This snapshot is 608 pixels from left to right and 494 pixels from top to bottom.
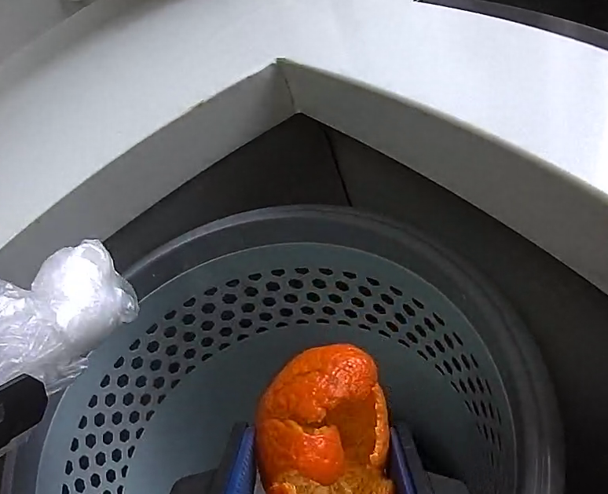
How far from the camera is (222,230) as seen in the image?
0.876 feet

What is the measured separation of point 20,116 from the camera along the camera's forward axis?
413mm

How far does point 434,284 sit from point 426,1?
0.579 feet

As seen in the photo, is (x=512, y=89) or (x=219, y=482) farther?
(x=512, y=89)

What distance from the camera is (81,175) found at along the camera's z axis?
233mm

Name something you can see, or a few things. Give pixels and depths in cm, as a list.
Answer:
- orange peel (329, 438): 10.2 cm

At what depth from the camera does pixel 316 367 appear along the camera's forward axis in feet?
0.366

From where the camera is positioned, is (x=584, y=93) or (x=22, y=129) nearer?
(x=584, y=93)

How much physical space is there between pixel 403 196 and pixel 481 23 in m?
0.107

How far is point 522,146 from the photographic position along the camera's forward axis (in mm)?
141

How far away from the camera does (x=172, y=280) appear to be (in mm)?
277

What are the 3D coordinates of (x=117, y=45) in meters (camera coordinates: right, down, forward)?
(-0.194, -0.218, 0.453)

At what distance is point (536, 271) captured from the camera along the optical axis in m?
0.184

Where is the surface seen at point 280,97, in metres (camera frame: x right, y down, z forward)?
(-0.014, -0.085, 0.265)

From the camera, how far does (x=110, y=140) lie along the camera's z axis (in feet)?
0.828

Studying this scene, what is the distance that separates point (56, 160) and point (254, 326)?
0.167 metres

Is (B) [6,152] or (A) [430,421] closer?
(A) [430,421]

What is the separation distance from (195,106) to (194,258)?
0.087 metres
